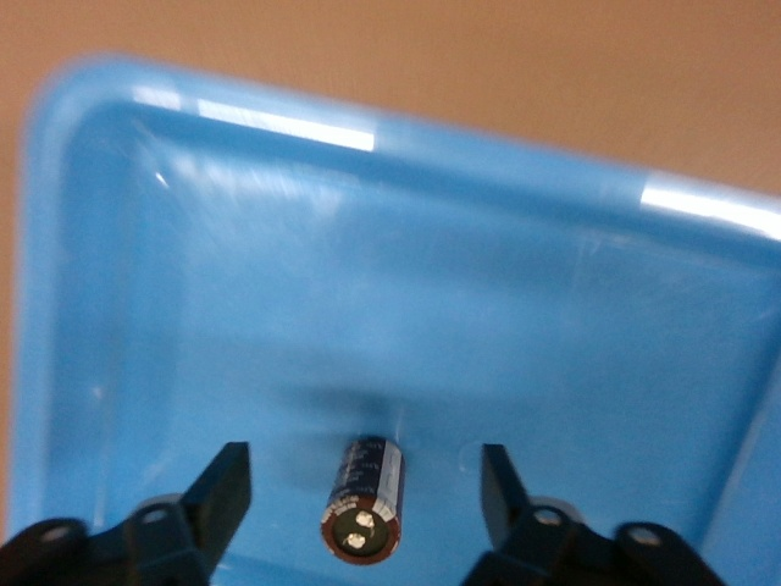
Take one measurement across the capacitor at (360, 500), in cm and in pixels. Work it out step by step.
Real size ≈ 2.7 cm
Endpoints: (328, 498), (401, 503)
Apparent size = √((401 − 328)² + (503 − 498)²) = 73 px
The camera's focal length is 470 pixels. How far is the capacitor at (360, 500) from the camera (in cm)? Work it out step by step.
Distance from the camera = focal length × real size / apparent size = 470 × 2.7 / 73 = 17.4 cm
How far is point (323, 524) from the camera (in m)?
0.171
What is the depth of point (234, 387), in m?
0.213
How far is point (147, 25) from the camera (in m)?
0.185
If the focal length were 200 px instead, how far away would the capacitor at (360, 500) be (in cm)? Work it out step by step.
Distance from the camera = focal length × real size / apparent size = 200 × 2.7 / 73 = 7.4 cm
